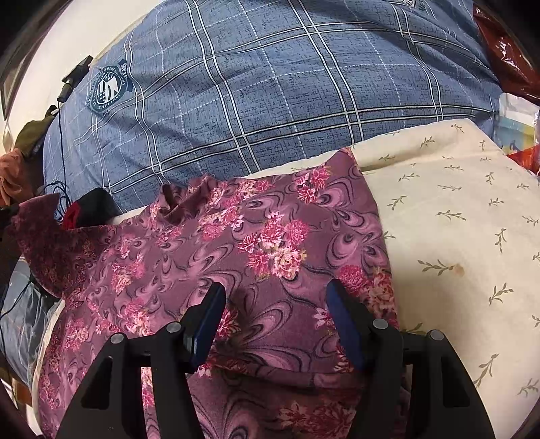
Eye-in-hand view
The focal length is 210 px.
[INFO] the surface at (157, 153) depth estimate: 274 millimetres
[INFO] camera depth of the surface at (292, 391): 74 millimetres
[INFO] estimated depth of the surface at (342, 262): 117 millimetres
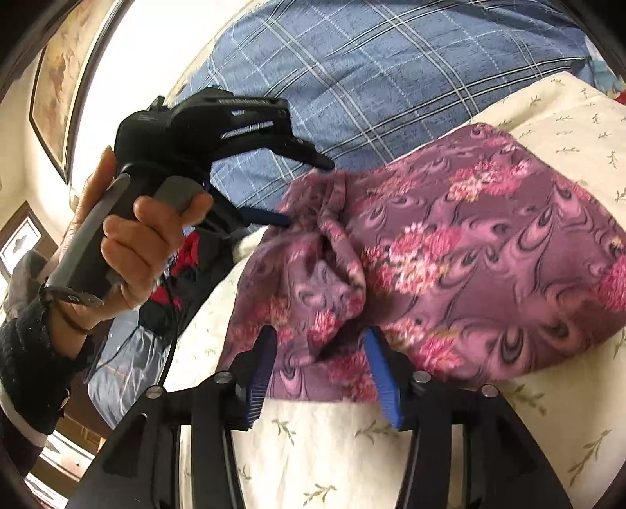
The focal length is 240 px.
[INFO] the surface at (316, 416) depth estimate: 117 millimetres
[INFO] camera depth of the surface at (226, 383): 71 millimetres
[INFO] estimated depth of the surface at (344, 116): 290 millimetres
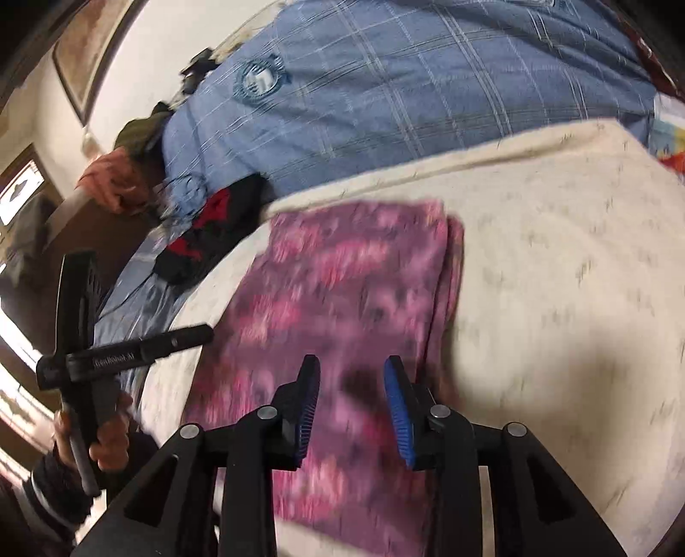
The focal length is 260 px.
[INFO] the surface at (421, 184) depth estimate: 310 millimetres
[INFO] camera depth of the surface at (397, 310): 168 millimetres
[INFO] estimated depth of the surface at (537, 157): 231 millimetres
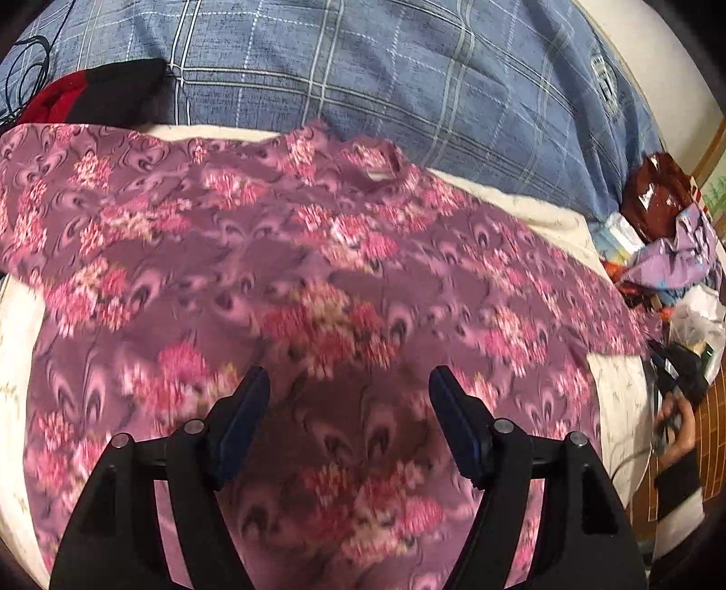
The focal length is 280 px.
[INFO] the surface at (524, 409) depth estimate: 162 millimetres
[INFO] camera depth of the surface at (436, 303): 182 millimetres
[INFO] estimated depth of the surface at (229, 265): 146 millimetres
